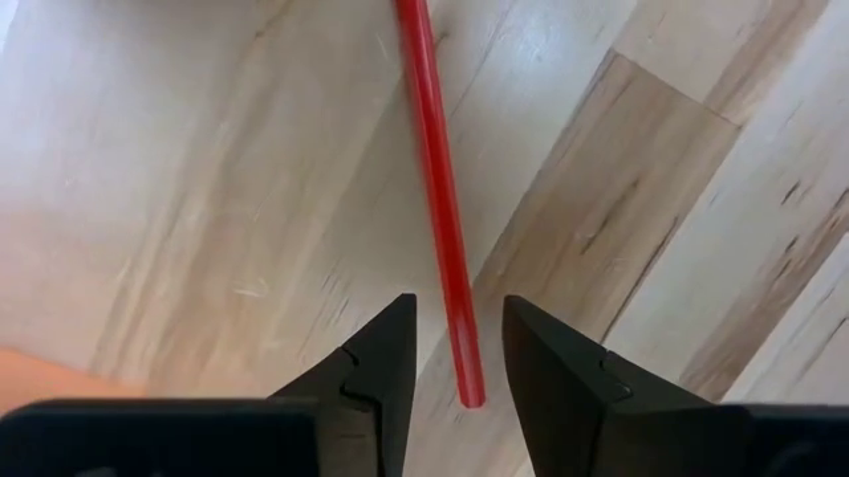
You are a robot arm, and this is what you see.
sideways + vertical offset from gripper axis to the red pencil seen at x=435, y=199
left 0.8cm, then up 2.7cm

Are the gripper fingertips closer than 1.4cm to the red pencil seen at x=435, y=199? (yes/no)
no

